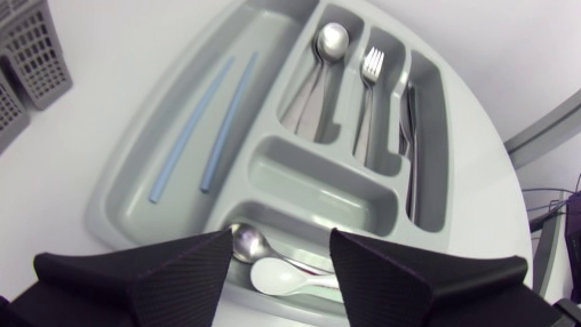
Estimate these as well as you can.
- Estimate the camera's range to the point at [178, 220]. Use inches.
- Its depth is about 7.2in.
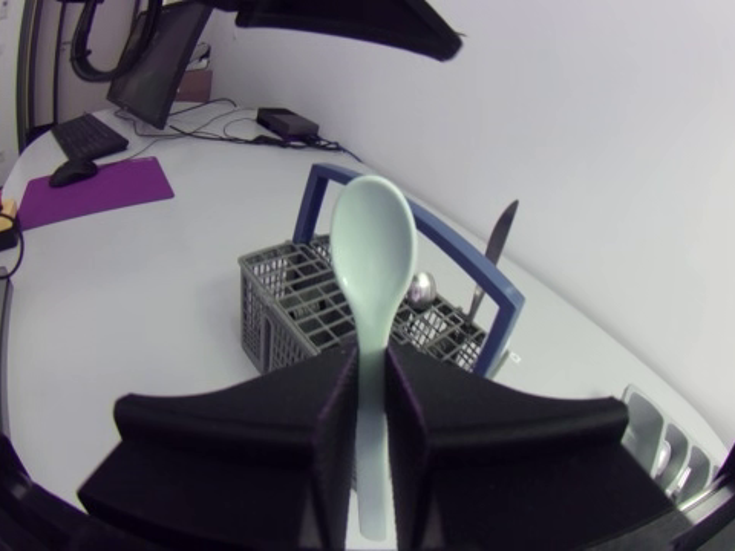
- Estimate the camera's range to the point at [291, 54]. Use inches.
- Its depth is about 45.1in.
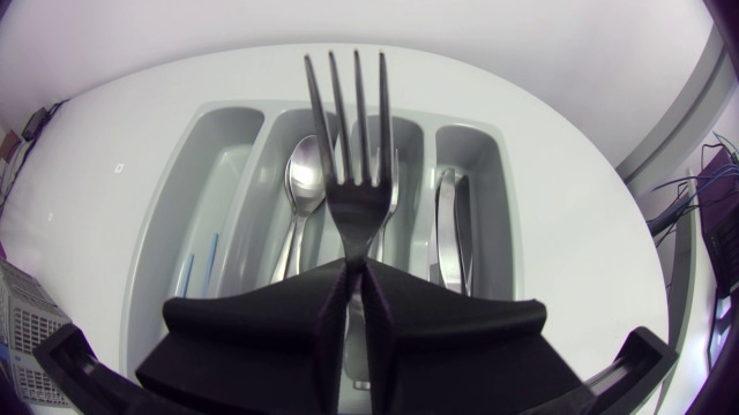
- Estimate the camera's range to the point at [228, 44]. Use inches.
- Its depth is about 15.2in.
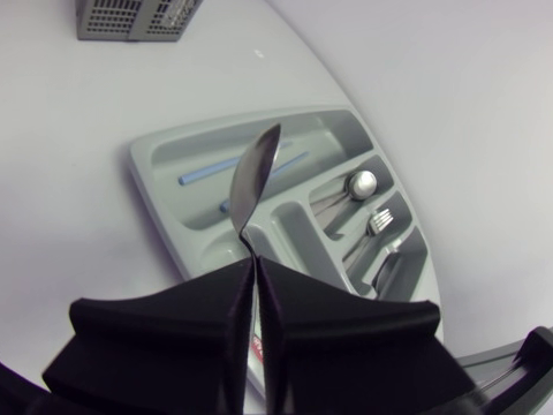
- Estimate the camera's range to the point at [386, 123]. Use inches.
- Its depth is about 22.9in.
